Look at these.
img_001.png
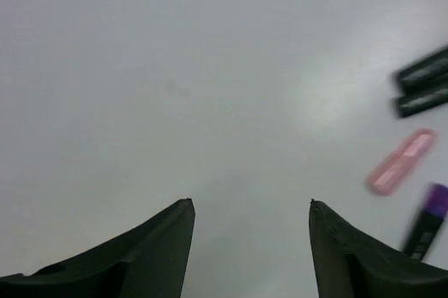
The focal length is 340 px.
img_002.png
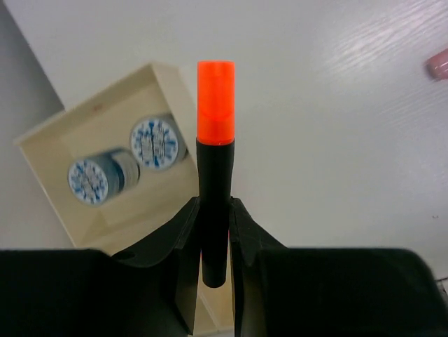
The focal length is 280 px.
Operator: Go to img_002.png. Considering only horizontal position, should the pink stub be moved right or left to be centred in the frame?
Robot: Left
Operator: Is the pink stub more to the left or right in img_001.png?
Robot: Right
